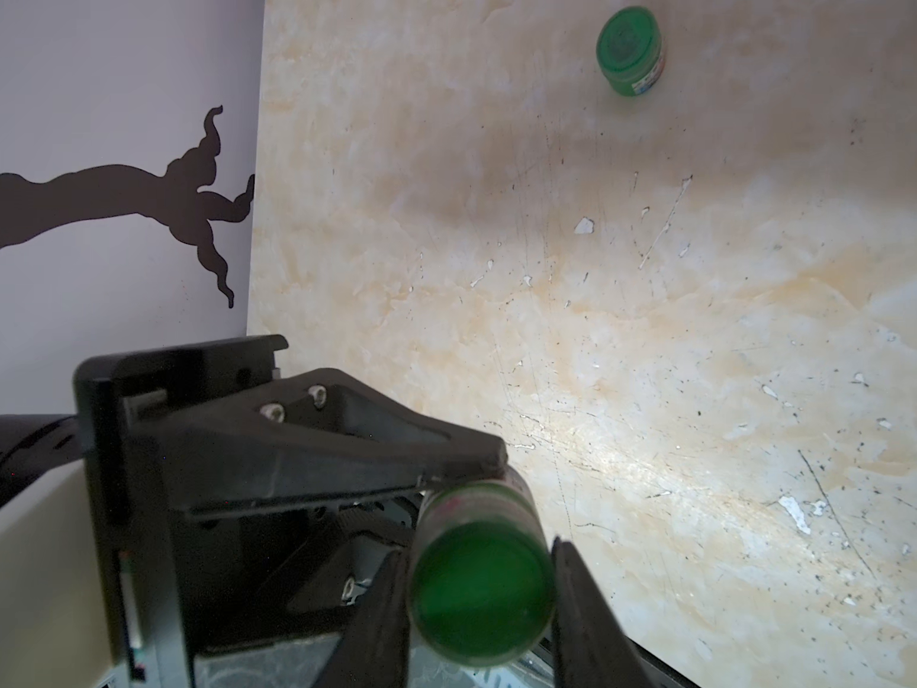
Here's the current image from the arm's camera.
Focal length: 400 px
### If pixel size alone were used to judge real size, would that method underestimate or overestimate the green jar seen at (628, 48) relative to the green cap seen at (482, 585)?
underestimate

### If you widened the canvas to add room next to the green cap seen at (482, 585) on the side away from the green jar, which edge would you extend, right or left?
left

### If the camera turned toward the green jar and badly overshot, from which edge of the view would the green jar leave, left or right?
left

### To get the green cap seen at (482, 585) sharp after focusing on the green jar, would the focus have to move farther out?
no

